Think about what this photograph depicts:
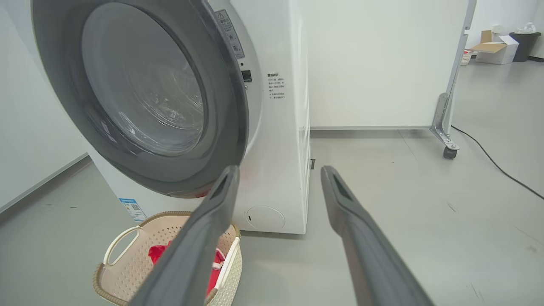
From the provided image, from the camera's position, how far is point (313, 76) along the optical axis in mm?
879

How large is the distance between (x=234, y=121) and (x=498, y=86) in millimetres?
2064

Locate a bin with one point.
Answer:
(524,47)

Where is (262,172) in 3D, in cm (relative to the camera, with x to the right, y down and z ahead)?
(-1.7, 4.4, 45.9)

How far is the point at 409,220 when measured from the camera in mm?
596

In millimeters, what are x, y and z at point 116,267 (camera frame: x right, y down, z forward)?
(-326, 244, 432)

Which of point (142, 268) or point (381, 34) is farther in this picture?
point (381, 34)

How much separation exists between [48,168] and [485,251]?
1.580 metres

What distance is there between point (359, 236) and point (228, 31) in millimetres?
359

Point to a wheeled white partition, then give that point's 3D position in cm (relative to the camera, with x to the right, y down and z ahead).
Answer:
(444, 145), at (69.4, -2.8, 81.6)

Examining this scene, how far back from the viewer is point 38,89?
839 mm

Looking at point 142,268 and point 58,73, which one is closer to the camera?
point 58,73

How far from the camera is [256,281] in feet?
1.610

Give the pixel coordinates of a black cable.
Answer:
[488, 157]

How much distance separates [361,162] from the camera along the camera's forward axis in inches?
33.71

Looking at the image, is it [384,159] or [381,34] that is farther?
[384,159]

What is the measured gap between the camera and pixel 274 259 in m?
0.532

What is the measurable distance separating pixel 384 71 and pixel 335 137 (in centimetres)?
36.2

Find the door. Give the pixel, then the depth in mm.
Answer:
(225,106), 329 mm

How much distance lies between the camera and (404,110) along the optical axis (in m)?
0.892

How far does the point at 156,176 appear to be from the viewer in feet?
1.558
